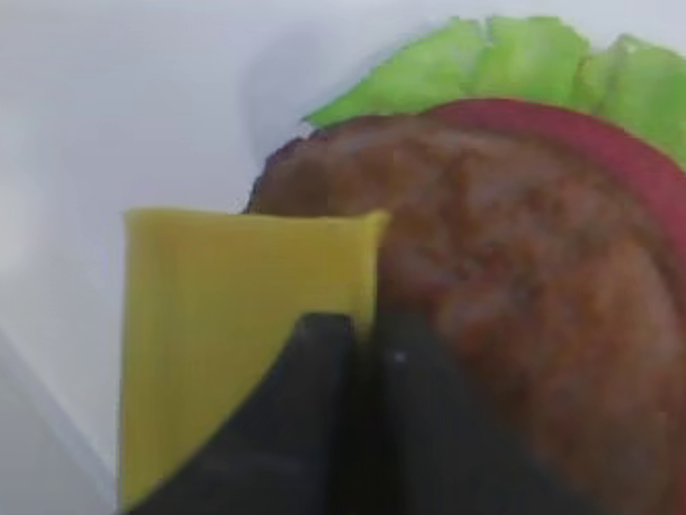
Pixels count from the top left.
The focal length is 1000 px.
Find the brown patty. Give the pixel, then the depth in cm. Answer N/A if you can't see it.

(528,299), 15.6 cm

